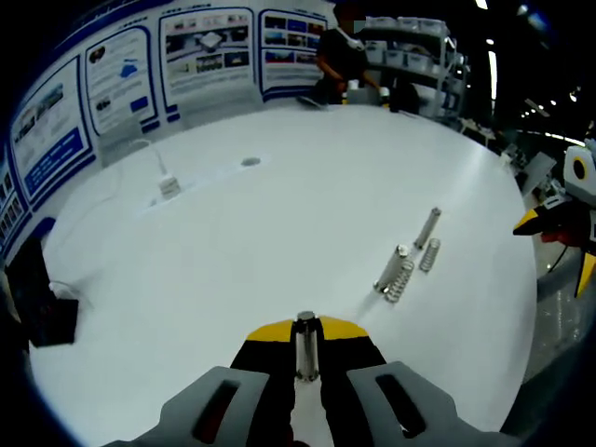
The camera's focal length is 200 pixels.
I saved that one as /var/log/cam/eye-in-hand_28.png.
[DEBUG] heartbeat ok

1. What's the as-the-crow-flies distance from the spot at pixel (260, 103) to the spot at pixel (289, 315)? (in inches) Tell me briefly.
Around 40.0 in, point to point.
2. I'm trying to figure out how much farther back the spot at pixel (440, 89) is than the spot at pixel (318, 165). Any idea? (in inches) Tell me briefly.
Roughly 34.6 in farther from the camera.
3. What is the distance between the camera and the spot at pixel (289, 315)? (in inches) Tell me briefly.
Depth: 6.3 in.
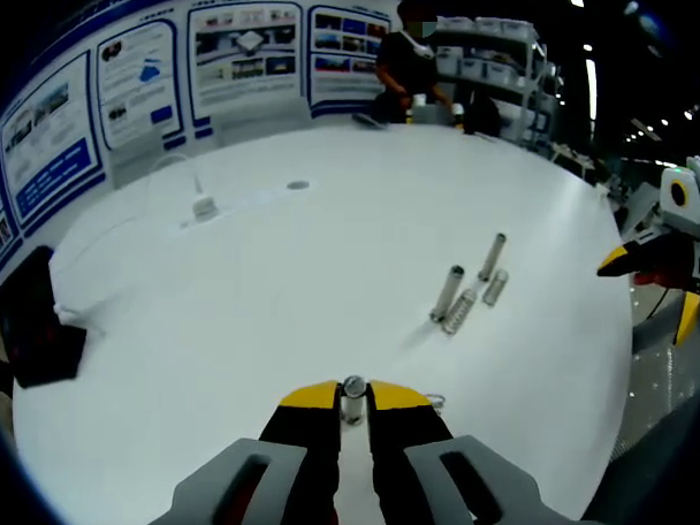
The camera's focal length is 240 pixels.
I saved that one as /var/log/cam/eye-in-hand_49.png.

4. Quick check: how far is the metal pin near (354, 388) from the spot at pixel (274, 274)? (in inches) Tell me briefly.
6.5 in
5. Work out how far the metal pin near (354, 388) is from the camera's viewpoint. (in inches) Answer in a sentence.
It's roughly 4.2 in from the lens.
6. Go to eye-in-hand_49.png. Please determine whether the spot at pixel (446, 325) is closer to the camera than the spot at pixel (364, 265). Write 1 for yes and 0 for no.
1
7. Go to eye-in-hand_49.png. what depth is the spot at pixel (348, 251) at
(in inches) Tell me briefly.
About 10.9 in.
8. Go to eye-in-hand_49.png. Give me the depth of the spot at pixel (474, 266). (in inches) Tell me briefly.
Approximately 10.2 in.
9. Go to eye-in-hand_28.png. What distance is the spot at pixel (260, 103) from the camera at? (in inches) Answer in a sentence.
It's about 33.7 in away.
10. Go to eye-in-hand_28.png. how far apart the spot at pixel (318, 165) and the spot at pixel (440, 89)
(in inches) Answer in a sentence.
I'd say 81.9 in.
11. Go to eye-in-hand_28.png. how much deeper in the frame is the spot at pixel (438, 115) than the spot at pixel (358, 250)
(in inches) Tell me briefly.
Close to 50.4 in.
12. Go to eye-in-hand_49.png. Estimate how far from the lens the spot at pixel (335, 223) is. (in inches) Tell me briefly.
12.5 in or so.
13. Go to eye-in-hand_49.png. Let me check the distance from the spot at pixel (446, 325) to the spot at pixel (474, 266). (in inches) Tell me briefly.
Straight line: 4.0 in.
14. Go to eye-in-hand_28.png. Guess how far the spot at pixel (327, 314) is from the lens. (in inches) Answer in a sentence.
It's roughly 6.3 in from the lens.
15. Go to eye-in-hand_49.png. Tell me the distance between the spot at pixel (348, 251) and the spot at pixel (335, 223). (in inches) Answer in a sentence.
I'd say 2.4 in.
